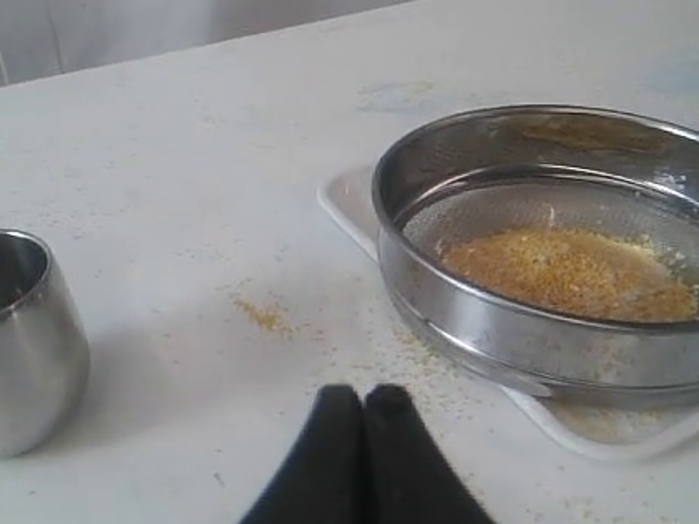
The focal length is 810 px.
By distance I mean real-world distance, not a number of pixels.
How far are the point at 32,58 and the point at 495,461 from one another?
582mm

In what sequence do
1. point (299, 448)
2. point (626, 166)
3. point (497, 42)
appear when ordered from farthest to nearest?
point (497, 42) → point (626, 166) → point (299, 448)

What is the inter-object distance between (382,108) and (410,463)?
0.520 meters

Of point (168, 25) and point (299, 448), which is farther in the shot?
point (168, 25)

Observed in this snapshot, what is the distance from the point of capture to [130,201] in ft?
1.656

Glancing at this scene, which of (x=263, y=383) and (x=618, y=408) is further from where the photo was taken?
(x=263, y=383)

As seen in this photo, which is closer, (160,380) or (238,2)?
(160,380)

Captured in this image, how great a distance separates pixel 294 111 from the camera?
1.961ft

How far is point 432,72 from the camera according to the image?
646 millimetres

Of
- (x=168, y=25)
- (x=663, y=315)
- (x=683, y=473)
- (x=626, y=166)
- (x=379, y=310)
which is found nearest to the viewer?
(x=683, y=473)

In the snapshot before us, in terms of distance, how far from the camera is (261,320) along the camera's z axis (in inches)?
15.99

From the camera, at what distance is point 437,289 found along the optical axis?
0.345m

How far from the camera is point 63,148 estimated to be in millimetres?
565

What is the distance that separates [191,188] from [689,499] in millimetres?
334

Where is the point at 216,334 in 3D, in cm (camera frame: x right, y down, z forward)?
(-6.5, 3.5, 39.9)

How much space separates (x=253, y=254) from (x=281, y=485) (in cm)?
36.8

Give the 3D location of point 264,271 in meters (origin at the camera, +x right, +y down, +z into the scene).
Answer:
(-0.046, 0.005, 0.440)

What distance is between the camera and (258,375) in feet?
1.227

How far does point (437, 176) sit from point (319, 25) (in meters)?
0.337

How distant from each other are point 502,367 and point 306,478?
0.848 feet

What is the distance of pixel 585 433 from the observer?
33.2 cm

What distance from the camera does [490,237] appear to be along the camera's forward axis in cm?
44.2

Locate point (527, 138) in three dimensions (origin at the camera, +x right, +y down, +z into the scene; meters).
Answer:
(0.103, -0.072, 0.471)
